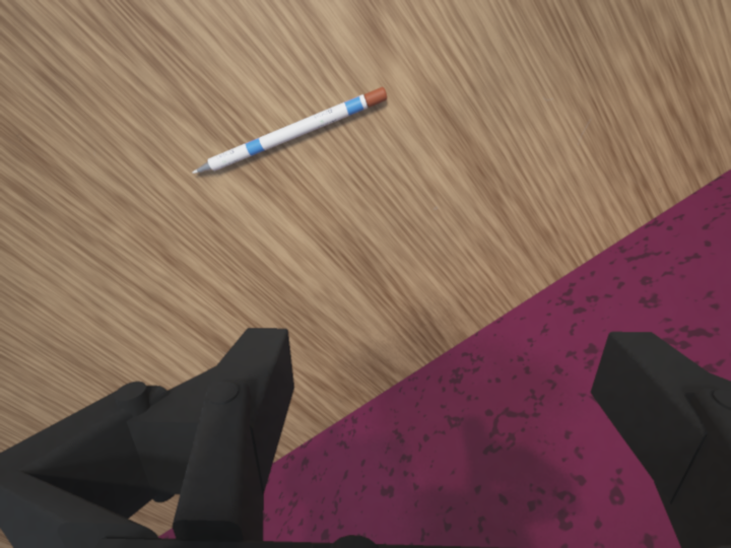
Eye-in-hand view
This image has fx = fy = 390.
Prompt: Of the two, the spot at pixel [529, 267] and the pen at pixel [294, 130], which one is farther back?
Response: The spot at pixel [529, 267] is the farther one.

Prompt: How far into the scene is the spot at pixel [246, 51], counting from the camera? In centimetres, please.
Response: 22.0 centimetres.

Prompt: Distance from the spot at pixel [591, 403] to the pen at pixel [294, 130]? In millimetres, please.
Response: Best guess: 232 millimetres.

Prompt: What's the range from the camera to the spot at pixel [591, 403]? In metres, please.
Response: Roughly 0.215 metres from the viewpoint.

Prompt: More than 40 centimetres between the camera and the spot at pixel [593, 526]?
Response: No.

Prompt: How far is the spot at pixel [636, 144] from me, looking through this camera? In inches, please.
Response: It's roughly 9.9 inches from the lens.

